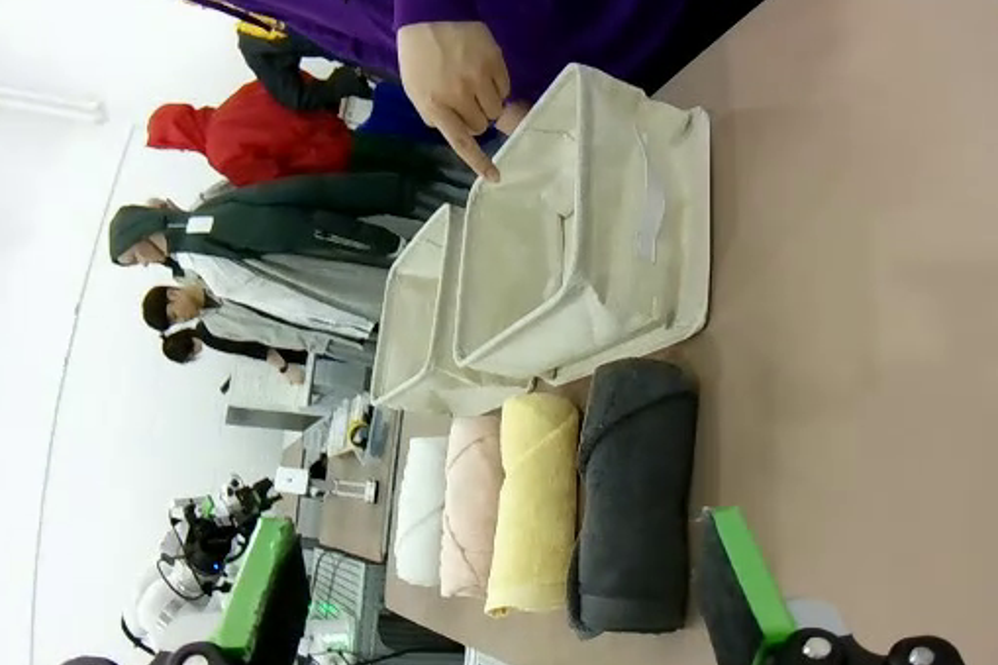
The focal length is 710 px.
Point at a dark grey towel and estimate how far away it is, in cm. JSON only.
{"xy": [632, 558], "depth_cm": 49.3}
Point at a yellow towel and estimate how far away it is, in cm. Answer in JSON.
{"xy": [536, 530], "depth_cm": 65.0}
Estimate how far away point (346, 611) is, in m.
2.195
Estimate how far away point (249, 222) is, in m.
2.000
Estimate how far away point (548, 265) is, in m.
0.816
